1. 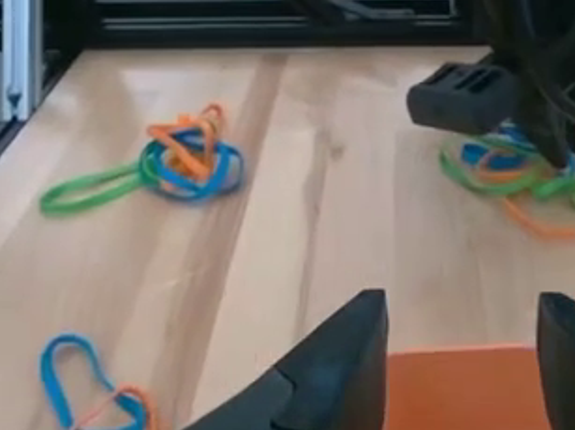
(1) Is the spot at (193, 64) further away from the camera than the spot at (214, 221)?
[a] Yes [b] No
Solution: [a]
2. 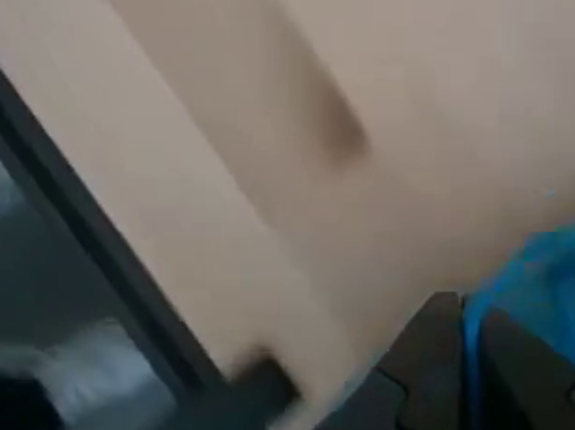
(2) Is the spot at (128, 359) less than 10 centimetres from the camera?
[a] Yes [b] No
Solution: [b]
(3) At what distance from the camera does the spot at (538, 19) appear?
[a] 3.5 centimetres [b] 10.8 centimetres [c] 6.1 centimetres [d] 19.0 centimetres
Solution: [d]
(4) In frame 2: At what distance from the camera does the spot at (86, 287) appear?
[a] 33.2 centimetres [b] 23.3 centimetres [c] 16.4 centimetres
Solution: [b]
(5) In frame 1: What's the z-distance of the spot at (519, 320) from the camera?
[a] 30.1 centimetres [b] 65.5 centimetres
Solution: [a]
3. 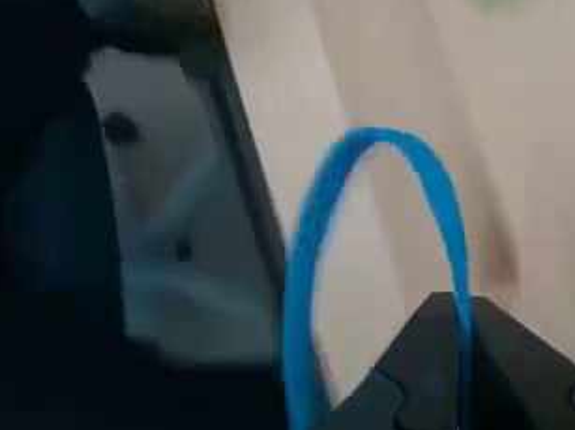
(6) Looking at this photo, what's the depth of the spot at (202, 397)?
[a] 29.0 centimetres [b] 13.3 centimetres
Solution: [a]
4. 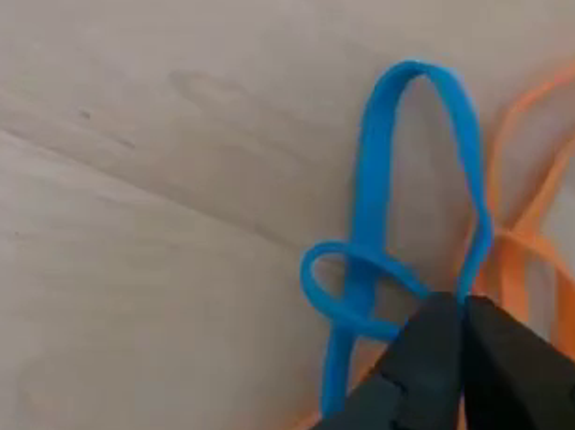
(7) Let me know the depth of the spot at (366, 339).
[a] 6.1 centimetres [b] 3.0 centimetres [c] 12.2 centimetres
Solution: [c]
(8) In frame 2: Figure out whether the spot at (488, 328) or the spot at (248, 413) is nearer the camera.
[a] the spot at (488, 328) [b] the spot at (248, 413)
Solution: [a]
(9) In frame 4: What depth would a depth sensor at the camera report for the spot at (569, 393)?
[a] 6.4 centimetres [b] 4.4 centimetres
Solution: [a]
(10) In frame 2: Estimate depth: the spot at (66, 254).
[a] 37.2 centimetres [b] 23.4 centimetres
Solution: [b]
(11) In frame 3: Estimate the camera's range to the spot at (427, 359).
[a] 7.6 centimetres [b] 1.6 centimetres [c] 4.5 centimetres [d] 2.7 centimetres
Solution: [a]
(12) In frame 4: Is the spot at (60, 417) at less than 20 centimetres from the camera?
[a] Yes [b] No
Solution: [a]
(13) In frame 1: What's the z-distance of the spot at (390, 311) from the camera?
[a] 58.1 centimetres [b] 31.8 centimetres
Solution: [b]
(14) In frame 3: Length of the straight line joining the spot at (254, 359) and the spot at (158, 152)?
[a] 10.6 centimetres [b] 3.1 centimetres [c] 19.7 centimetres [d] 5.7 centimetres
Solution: [a]
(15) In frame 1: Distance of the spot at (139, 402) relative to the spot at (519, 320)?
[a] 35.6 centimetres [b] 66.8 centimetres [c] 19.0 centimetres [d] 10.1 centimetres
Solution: [c]
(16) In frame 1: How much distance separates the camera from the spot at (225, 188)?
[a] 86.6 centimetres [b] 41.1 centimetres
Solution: [b]
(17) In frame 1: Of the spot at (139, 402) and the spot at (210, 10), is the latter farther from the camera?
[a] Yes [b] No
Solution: [a]
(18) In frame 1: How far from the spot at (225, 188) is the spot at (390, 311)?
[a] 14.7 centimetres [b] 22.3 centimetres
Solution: [a]
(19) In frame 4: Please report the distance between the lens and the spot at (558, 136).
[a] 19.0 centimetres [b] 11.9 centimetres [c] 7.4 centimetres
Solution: [b]
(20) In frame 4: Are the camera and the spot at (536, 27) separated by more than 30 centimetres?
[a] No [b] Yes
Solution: [a]
